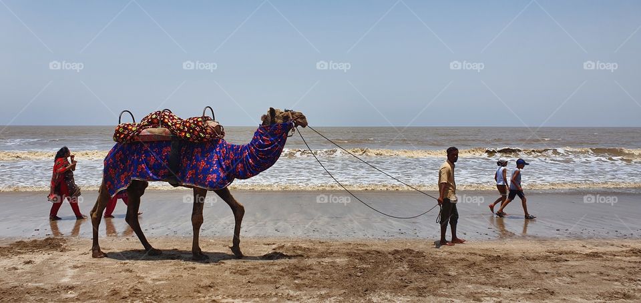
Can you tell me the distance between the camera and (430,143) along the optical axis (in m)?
51.9

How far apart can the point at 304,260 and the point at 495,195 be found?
31.8 ft

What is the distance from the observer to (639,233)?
369 inches

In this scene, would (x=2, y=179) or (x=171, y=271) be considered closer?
(x=171, y=271)

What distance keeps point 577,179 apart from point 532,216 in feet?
33.1

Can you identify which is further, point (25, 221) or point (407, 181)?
point (407, 181)

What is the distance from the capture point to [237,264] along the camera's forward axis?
676 cm

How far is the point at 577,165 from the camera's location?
2534cm

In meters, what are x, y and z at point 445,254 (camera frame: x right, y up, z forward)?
(2.06, -1.69, 7.43)

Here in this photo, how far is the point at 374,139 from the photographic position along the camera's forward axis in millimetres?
60156

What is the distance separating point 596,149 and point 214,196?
1287 inches

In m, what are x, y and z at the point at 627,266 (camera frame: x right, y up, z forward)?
(4.49, -1.68, 6.62)

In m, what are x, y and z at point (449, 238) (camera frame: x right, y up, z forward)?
(2.48, -1.68, 8.74)

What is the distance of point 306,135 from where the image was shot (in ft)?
211

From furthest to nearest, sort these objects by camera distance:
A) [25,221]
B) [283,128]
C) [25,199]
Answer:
1. [25,199]
2. [25,221]
3. [283,128]

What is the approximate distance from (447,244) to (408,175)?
12215mm

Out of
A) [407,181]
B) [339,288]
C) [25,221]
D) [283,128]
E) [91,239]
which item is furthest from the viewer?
[407,181]

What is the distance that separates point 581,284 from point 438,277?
178 centimetres

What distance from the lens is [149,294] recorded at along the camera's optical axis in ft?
17.6

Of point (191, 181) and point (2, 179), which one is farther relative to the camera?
point (2, 179)

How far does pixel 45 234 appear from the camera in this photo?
909cm

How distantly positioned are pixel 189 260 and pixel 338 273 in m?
2.40

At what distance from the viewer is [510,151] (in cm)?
3481
